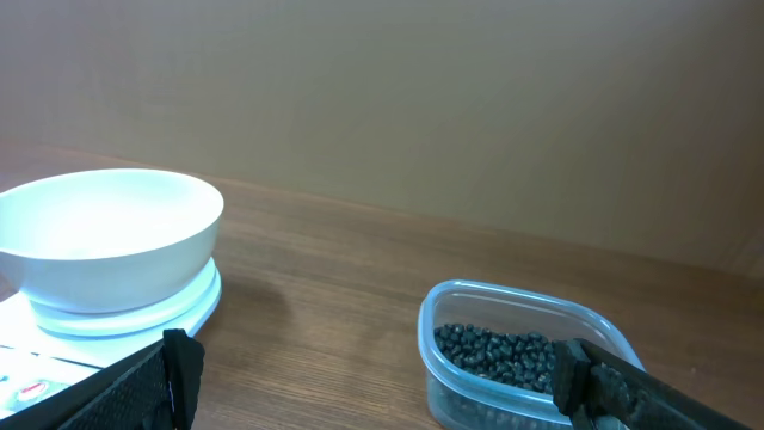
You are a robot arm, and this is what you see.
If this photo were printed and then turned round through a full circle, which side would the white scale @ (91, 339) be on, right or left? Answer: Left
If the image were mirrored left to right before planning, on which side, right or left, would the white bowl @ (110, 231) appear? Answer: Right
